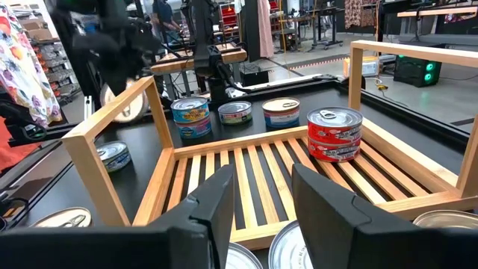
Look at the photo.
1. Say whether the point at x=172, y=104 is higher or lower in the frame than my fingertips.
higher
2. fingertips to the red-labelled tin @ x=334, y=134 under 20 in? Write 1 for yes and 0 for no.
1
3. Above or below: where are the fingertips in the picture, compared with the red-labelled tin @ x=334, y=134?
below
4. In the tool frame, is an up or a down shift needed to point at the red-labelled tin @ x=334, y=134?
down
